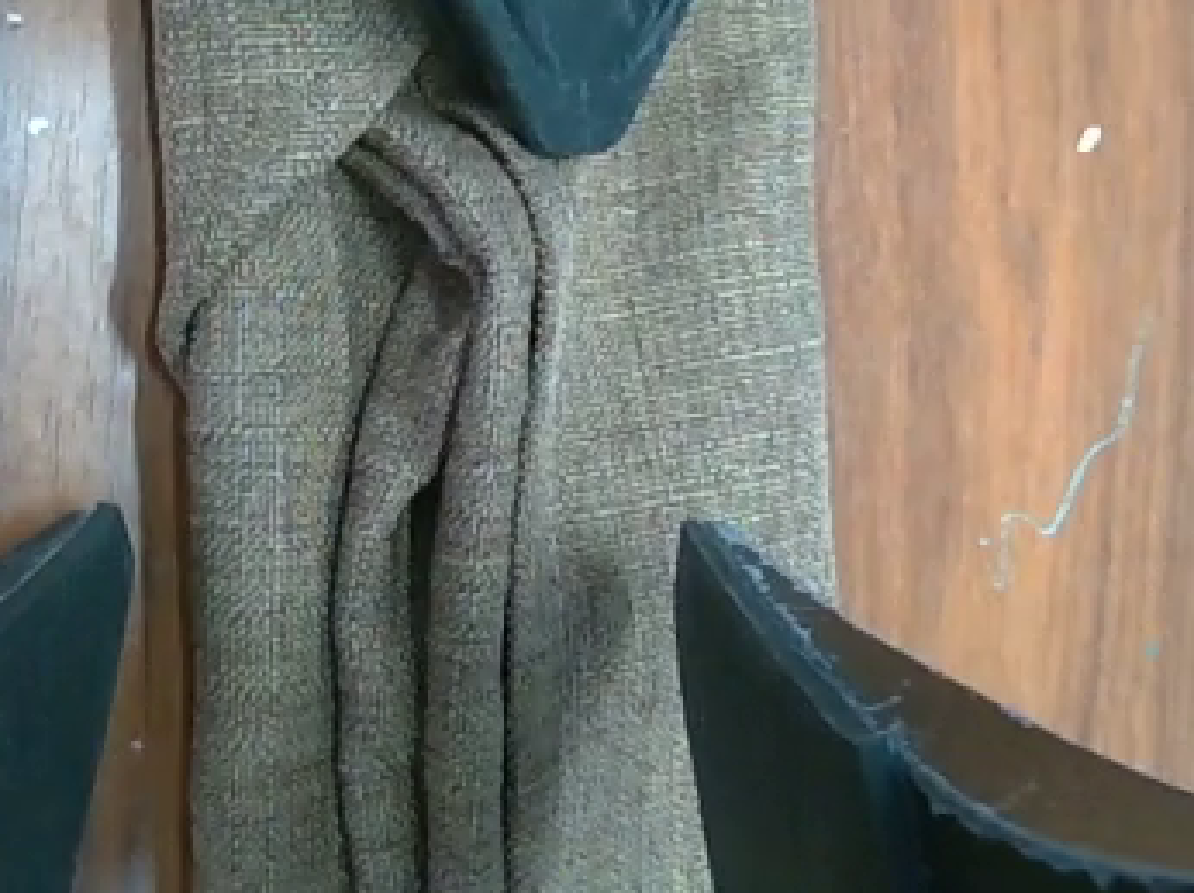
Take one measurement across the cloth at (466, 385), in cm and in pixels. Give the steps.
Actual span ≈ 8.0 cm
Edge pixels: (186, 398), (824, 369)
Span in the image = √((824 − 186)² + (398 − 369)²) = 639 px
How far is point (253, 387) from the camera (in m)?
0.146
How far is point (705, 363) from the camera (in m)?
0.162
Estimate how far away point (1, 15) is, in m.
0.148
